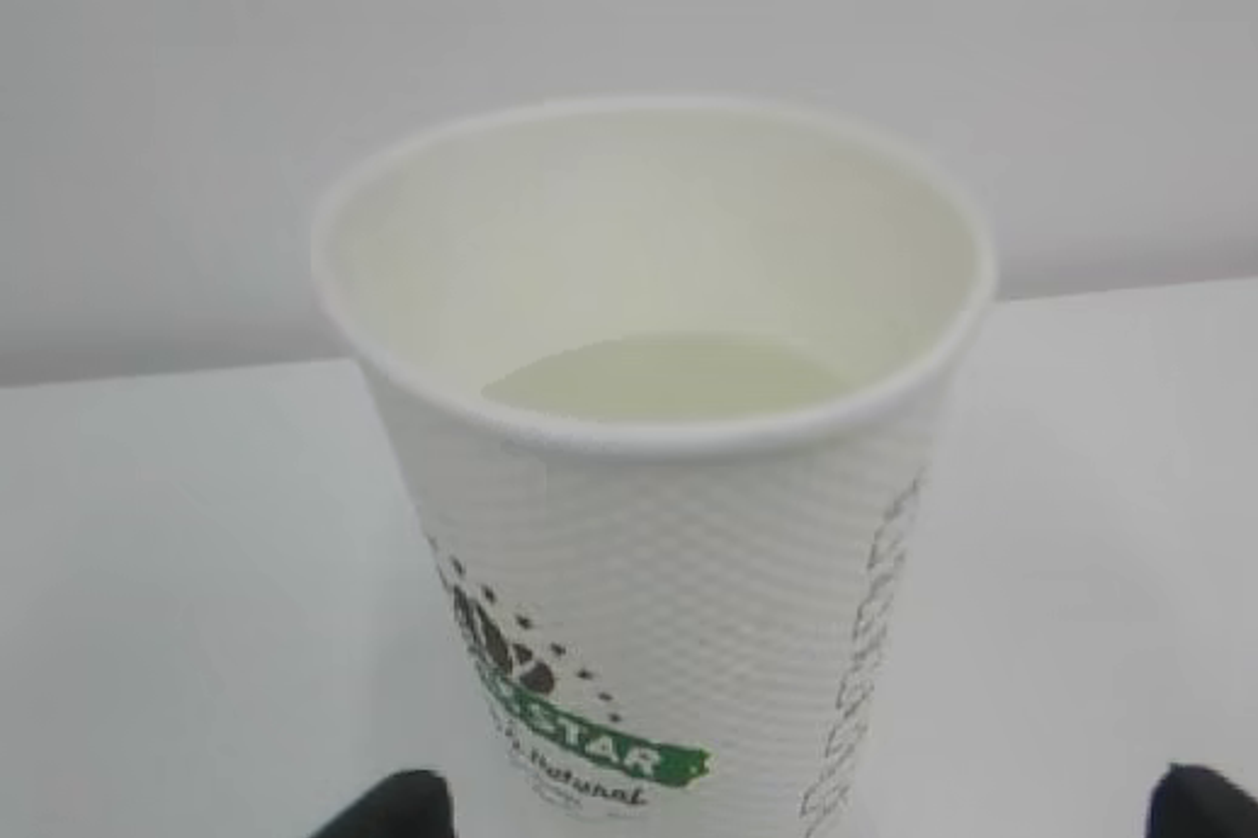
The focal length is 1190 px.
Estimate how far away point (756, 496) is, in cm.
12.6
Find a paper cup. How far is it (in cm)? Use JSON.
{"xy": [671, 589], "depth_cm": 13.5}
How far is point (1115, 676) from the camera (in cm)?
25.2
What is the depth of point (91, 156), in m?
0.318
